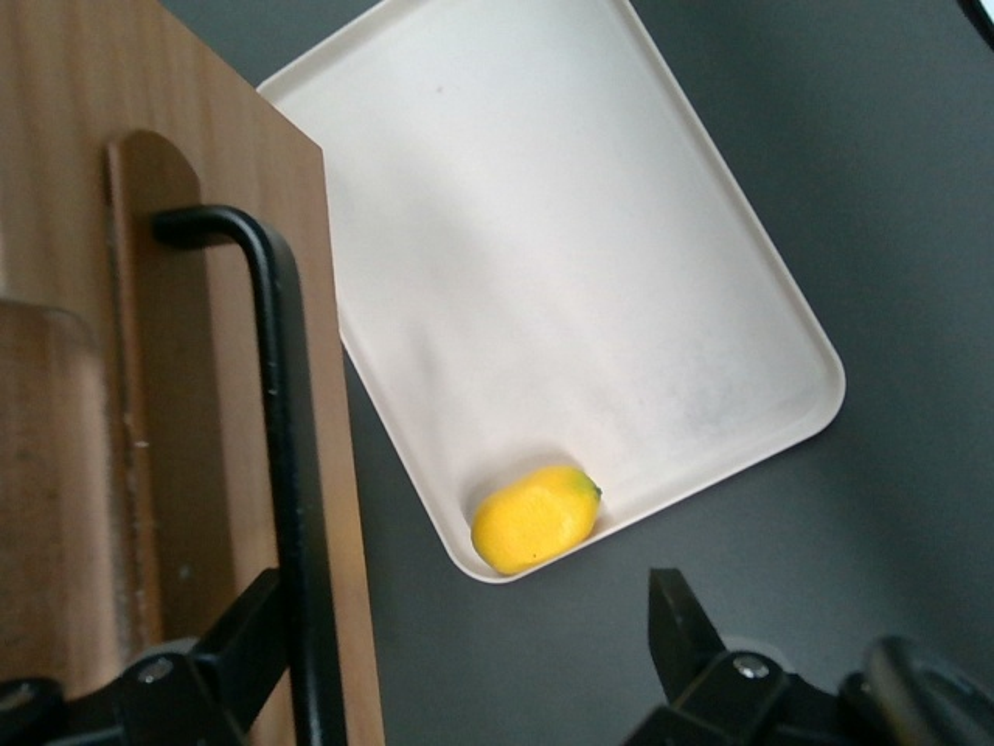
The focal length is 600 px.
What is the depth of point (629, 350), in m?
0.38
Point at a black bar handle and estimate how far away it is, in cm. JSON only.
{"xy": [288, 451], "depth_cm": 13.4}
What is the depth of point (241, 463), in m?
0.17
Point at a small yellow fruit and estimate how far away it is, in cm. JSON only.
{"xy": [535, 518], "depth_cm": 35.1}
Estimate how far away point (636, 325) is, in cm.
38.3
